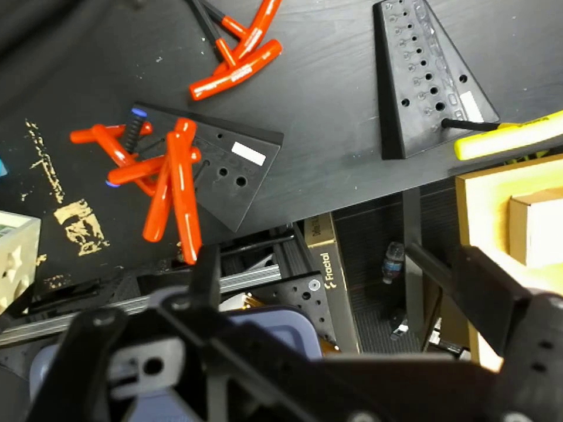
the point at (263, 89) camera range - 57.2 cm
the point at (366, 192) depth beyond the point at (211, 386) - 52.9 cm
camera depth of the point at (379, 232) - 149.6 cm
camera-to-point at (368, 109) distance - 59.6 cm
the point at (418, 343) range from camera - 158.9 cm
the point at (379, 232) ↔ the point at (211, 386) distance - 144.3 cm
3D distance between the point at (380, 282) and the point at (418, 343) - 26.9 cm
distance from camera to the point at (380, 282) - 155.3 cm
